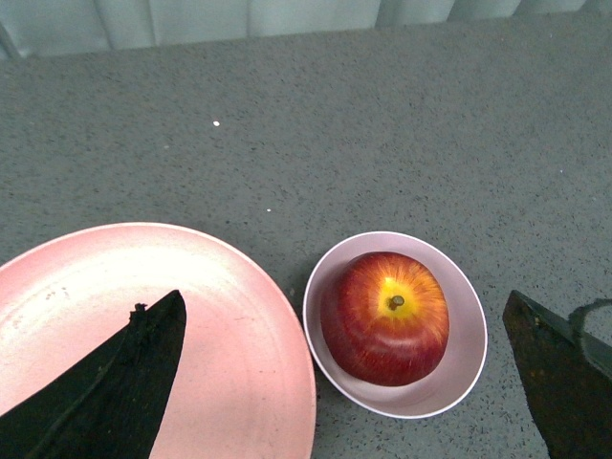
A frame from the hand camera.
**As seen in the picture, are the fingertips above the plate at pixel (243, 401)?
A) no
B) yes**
B

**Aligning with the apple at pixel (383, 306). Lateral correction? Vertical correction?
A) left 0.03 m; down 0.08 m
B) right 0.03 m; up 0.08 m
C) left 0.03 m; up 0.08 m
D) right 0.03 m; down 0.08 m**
D

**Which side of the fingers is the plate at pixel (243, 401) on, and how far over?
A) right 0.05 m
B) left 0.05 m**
B

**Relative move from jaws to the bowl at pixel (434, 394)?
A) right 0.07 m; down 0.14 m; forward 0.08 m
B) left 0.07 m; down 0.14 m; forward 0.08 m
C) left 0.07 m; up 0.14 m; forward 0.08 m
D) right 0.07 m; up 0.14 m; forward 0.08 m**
A

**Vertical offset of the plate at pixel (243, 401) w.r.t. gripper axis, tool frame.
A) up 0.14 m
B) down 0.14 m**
B

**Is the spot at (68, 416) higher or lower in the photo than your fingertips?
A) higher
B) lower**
B

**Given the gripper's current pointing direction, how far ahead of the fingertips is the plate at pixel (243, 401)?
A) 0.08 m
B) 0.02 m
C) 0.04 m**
A

